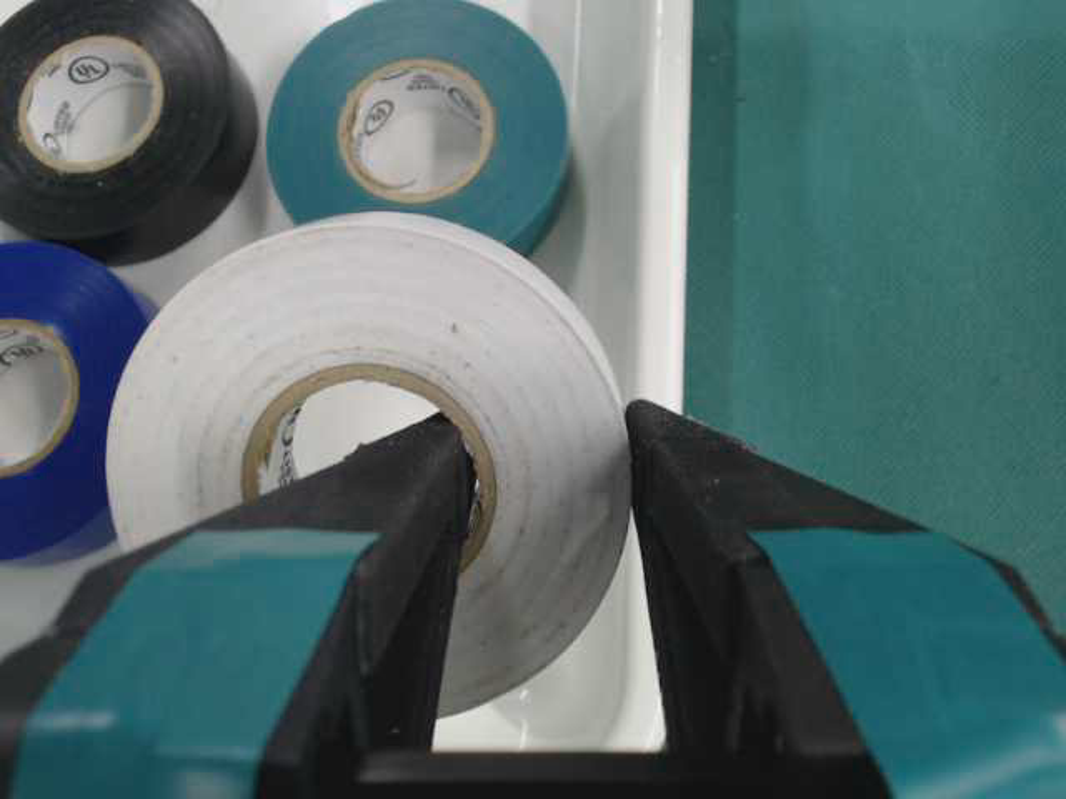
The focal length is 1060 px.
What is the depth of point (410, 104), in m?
0.26
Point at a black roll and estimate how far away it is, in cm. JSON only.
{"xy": [124, 212], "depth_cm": 25.4}
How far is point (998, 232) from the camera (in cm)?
25.5
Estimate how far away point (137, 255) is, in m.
0.27
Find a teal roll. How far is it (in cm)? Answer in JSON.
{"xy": [353, 148], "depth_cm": 25.1}
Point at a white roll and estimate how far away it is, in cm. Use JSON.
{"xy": [408, 300], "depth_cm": 12.6}
